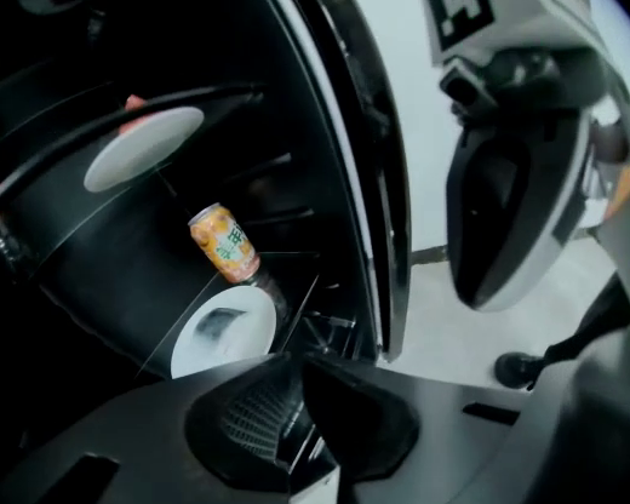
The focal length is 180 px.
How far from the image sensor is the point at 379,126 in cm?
15.3

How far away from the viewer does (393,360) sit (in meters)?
0.468

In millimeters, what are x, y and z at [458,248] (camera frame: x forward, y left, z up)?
(97, -86, 3)

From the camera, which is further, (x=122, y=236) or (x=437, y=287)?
(x=437, y=287)

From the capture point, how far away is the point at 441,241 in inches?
25.57

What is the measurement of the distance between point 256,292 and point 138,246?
0.223 meters

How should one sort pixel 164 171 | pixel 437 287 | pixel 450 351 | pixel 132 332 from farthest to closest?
pixel 437 287
pixel 450 351
pixel 164 171
pixel 132 332

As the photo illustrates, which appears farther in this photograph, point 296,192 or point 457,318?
point 457,318

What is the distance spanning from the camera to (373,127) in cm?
15.3

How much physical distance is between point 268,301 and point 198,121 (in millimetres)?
225

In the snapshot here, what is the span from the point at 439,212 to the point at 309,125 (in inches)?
24.13

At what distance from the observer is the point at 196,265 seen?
0.294 meters

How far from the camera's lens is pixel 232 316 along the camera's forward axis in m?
0.184

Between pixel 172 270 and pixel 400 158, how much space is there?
369mm

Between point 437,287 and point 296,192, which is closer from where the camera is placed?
point 296,192

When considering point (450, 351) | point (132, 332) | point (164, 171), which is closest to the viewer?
point (132, 332)

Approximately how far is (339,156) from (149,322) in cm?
36.5

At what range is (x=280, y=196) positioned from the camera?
0.717ft

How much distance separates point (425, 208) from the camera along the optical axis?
587mm

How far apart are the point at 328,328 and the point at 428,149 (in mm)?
574

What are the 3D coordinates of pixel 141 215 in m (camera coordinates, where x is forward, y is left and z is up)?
(0.223, 0.283, 0.068)

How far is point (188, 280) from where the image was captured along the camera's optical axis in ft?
0.914

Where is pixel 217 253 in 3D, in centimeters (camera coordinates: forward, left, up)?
(21.7, 12.6, -0.1)
